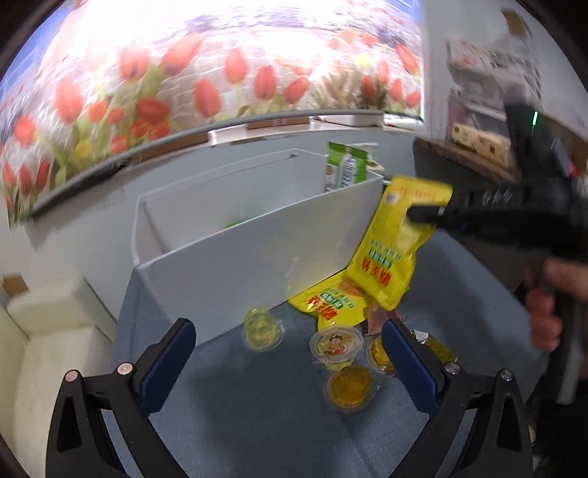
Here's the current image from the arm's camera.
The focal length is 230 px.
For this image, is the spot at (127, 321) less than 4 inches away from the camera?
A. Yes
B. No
B

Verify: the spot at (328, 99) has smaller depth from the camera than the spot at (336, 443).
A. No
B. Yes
A

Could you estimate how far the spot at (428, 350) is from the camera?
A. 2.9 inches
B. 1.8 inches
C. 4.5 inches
A

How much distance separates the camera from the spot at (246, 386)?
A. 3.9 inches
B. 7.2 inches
B

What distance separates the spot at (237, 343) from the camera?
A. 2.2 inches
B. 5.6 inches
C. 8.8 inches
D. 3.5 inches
C

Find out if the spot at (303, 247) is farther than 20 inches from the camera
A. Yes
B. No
B

